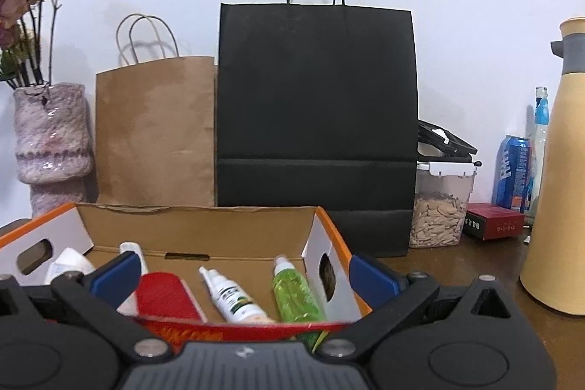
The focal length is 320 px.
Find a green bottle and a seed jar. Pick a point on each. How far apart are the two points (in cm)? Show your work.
Green bottle: at (295, 298), depth: about 26.5 cm
Seed jar: at (440, 204), depth: about 39.2 cm
Gap in the image plane: about 24.2 cm
Depth gap = 39.2 - 26.5 = 12.7 cm
Straight-line distance = sqrt(gap in the image plane^2 + depth gap^2) = sqrt(24.2^2 + 12.7^2) = 27.3 cm
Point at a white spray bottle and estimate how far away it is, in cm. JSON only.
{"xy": [232, 298], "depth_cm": 25.9}
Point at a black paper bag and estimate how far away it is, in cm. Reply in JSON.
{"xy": [316, 122], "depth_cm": 37.9}
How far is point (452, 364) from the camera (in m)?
0.04
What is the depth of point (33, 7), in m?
0.33
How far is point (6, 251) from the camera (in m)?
0.25
